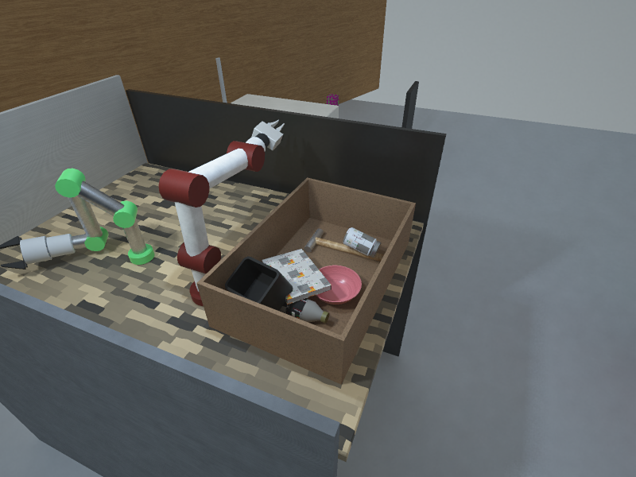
Guess how far the bowl at [340, 285] is from the lens. Give it in centimeters. Reply in plain English.
=> The camera is 114.5 cm from the bowl at [340, 285].
Range to the jar at [362, 242], in centimeters? Reply in plain English.
=> Roughly 118.2 cm from the viewpoint.
How far does the bottle at [305, 311] lie from the point of view of this shot, in centimeters? Reply in plain English.
=> 100.3 cm.
What distance separates the surface at [62, 326] from the camera, in centimeters? Reply in plain English.
=> Approximately 63.8 cm.
Would you say the bin at [257, 281] sits under 200 cm away from the camera? Return a boolean.
=> true
